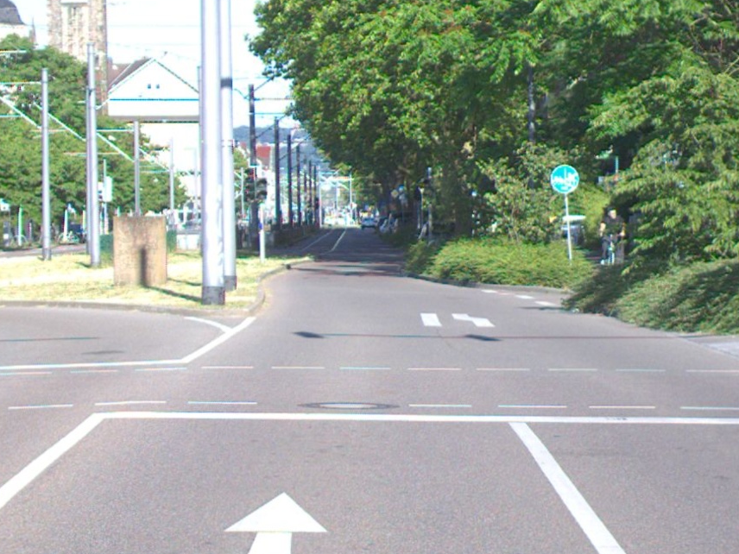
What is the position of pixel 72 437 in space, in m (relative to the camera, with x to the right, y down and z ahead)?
(-1.96, 1.06, 19.59)

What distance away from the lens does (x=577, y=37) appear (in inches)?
2753

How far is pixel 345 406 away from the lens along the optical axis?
73.5ft

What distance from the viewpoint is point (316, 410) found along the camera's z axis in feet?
71.9

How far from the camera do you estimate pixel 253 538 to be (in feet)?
45.9

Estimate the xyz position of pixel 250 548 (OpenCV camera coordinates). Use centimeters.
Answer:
(-54, 123, 1352)

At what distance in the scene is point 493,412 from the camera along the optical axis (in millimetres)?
22114

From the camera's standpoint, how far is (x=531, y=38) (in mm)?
68678

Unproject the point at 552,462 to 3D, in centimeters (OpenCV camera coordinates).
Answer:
(111, 112, 1792)

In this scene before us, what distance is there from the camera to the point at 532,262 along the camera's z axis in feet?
212

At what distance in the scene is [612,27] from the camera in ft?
218

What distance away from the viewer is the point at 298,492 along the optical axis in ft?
52.4
